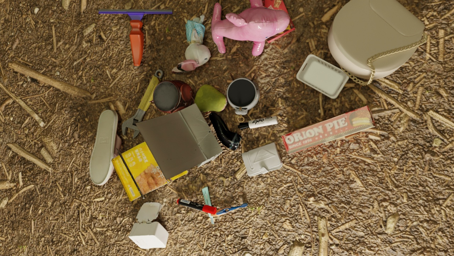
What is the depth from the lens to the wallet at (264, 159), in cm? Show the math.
Opposite edges: (245, 166), (278, 154)
Physical span across the view ≈ 11.1 cm
Apparent span = sqrt((278 - 245)^2 + (166 - 154)^2) = 35 px
Focal length ≈ 330 px
Depth = focal length * physical span / apparent span = 330 * 11.1 / 35 = 104.7 cm
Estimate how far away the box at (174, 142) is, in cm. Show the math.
Opposite edges: (159, 116), (189, 169)
Physical span across the view ≈ 17.0 cm
Apparent span = sqrt((189 - 159)^2 + (169 - 116)^2) = 61 px
Depth = focal length * physical span / apparent span = 330 * 17.0 / 61 = 92.0 cm
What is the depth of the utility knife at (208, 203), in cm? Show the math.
Opposite edges: (204, 187), (212, 224)
Physical span across the view ≈ 12.7 cm
Apparent span = sqrt((212 - 204)^2 + (224 - 187)^2) = 38 px
Depth = focal length * physical span / apparent span = 330 * 12.7 / 38 = 110.3 cm
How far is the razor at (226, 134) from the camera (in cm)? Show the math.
Opposite edges: (209, 117), (239, 145)
Physical span across the view ≈ 13.1 cm
Apparent span = sqrt((239 - 209)^2 + (145 - 117)^2) = 41 px
Depth = focal length * physical span / apparent span = 330 * 13.1 / 41 = 105.4 cm
